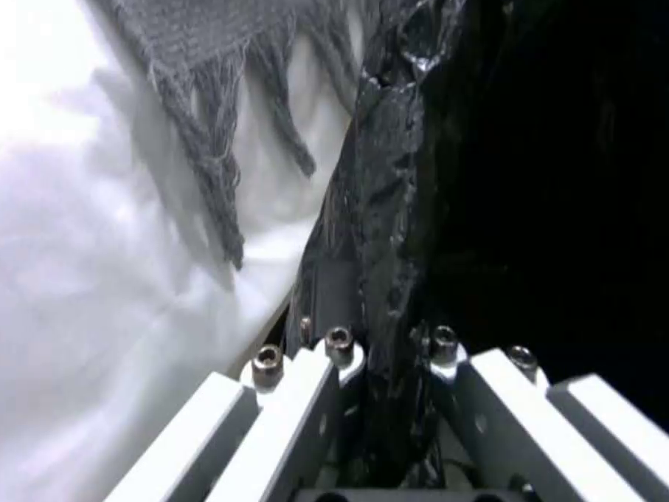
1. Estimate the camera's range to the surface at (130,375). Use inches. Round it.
Around 7 in
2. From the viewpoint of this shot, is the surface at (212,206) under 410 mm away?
Yes
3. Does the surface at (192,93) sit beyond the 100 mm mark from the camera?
Yes
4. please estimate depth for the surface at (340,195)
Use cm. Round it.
Around 13 cm
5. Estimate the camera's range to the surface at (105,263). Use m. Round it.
Around 0.16 m
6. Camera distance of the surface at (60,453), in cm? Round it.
Around 14 cm
